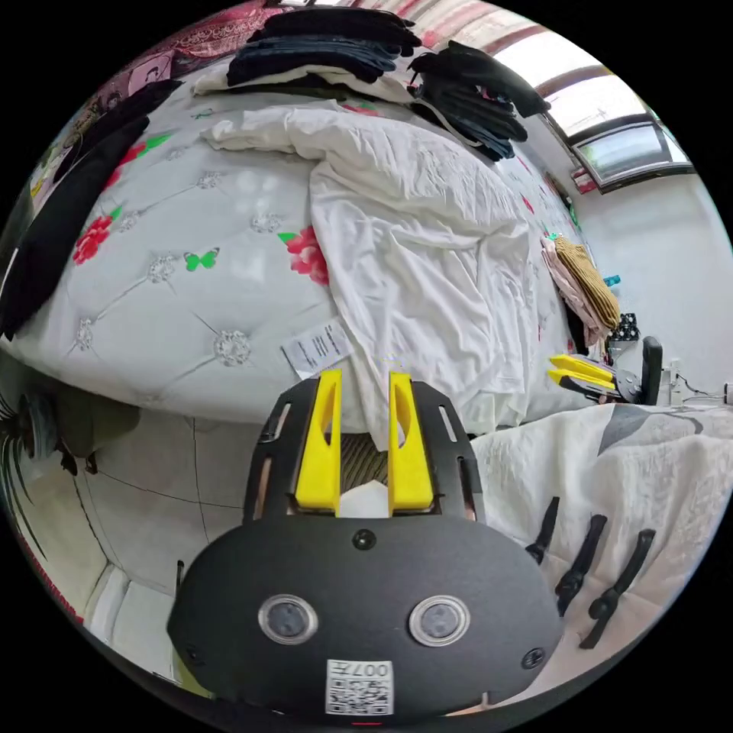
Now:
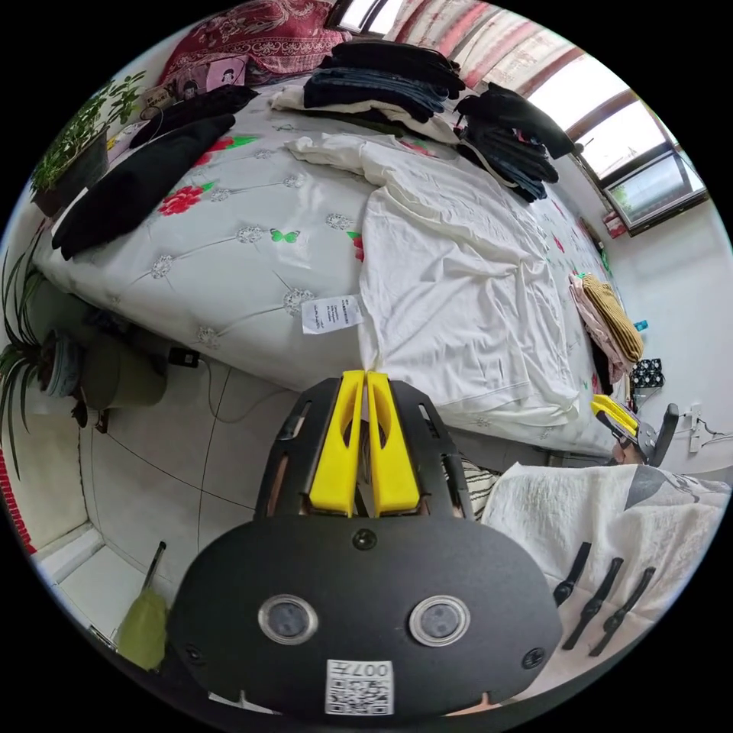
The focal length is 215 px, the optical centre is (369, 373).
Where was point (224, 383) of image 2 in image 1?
hidden
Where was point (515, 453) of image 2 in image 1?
hidden
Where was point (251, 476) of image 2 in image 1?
[242, 479]
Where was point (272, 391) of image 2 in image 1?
hidden
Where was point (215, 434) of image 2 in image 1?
[197, 445]
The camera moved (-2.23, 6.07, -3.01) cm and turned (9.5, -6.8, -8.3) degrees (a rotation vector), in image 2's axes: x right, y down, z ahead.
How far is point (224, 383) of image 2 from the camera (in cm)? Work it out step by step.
Match in image 1: hidden, so can't triangulate
Depth by eye ≈ 81.9 cm
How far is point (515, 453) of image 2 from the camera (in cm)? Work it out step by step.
Match in image 1: hidden, so can't triangulate
Depth by eye ≈ 113.3 cm
